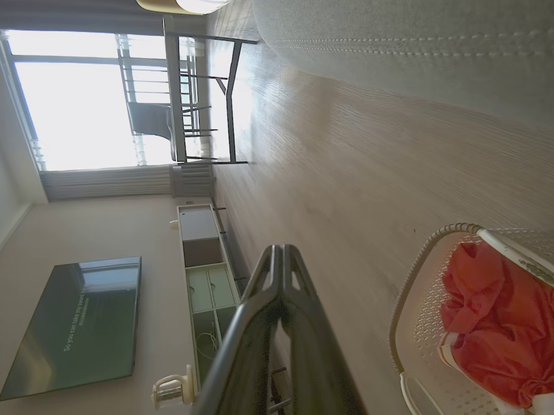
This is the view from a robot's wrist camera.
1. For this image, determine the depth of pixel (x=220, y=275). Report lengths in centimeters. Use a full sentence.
Along the camera's viewing axis, pixel (x=220, y=275) is 210.1 centimeters out.
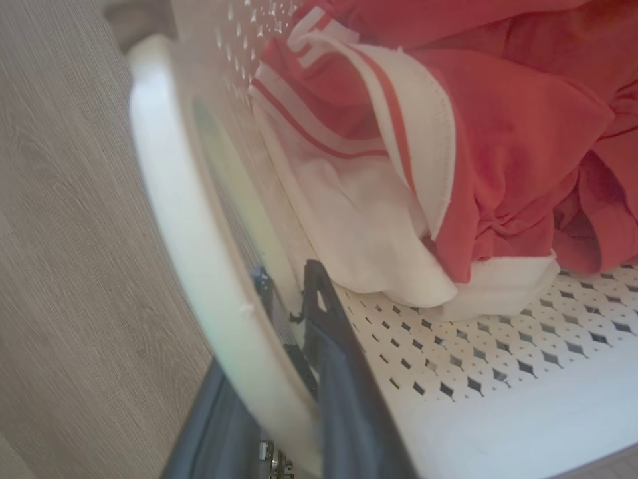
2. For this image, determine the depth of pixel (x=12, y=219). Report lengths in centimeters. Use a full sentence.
Along the camera's viewing axis, pixel (x=12, y=219) is 36.5 centimeters out.
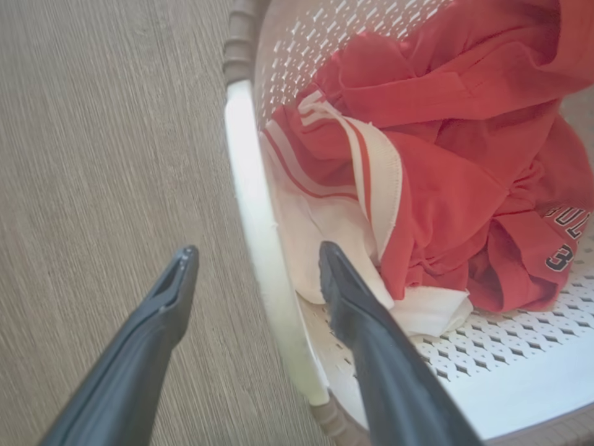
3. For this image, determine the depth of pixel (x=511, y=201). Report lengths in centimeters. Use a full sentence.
Along the camera's viewing axis, pixel (x=511, y=201) is 24.0 centimeters out.
